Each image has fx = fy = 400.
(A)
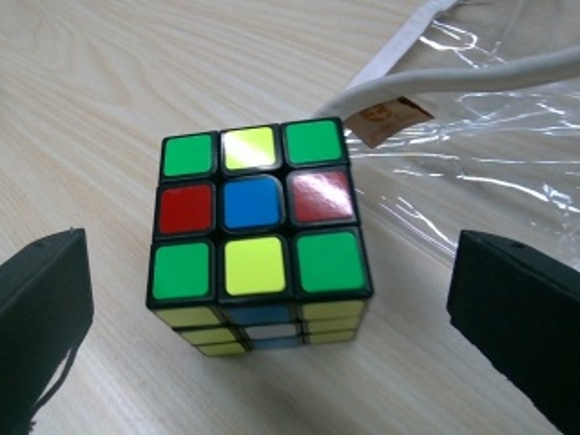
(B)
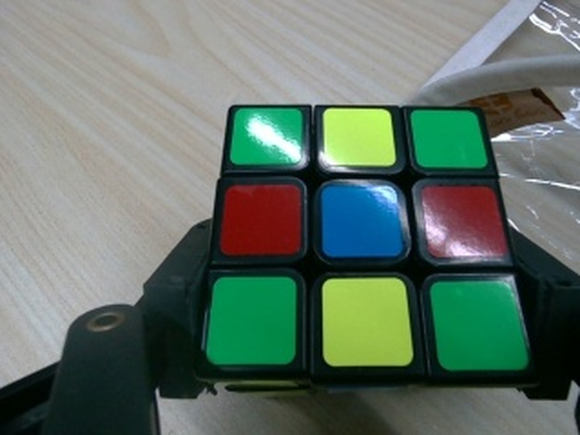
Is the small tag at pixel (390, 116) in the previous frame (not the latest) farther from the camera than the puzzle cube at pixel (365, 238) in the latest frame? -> yes
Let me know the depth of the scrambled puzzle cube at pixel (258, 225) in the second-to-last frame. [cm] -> 10 centimeters
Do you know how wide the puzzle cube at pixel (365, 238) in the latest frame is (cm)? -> 5 centimeters
